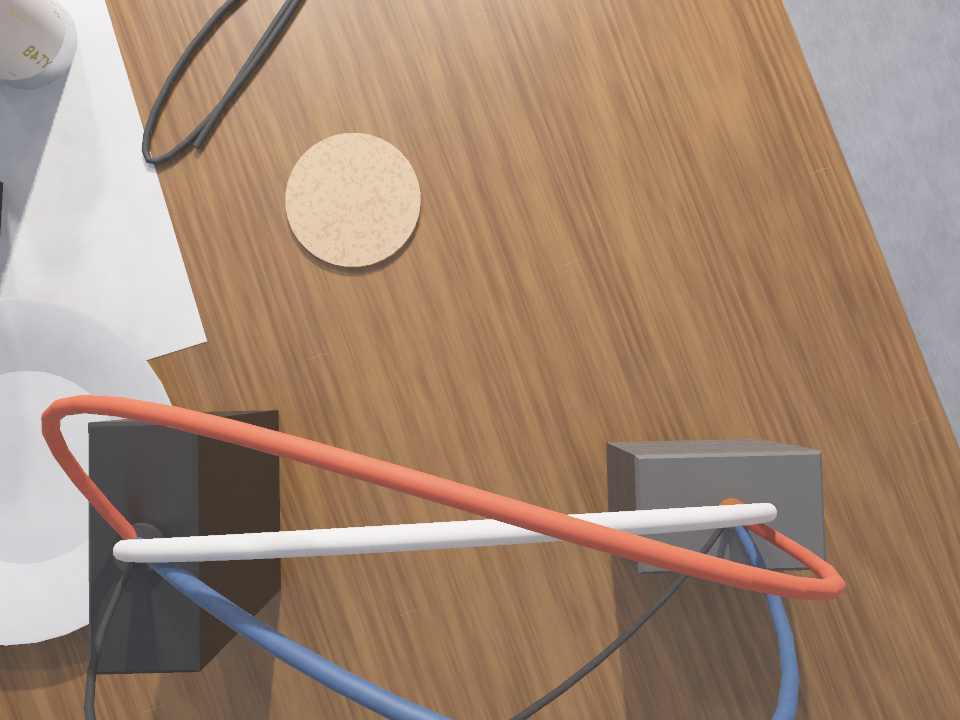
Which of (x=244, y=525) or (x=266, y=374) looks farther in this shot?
(x=266, y=374)

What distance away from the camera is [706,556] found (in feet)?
0.600

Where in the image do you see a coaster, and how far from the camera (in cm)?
(353, 200), 47.8 cm

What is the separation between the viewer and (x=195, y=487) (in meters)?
0.336

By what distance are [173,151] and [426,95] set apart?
0.584ft

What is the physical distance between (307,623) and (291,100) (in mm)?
359

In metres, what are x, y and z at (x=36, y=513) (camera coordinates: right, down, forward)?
(-0.299, 0.103, 0.470)

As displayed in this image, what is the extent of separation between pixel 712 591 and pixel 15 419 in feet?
1.596

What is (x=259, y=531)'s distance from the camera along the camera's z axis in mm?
428

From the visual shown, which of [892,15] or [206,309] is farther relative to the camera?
[892,15]

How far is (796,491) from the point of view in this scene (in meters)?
0.385

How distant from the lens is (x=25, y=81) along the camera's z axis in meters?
0.473

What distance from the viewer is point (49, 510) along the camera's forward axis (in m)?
0.470

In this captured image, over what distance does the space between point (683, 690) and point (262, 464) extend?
317 millimetres

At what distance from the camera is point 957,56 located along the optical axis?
3.612 ft

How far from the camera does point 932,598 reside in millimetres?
472

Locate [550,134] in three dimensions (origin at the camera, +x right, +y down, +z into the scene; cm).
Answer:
(4.9, -15.7, 48.4)

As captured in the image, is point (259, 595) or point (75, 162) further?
point (75, 162)
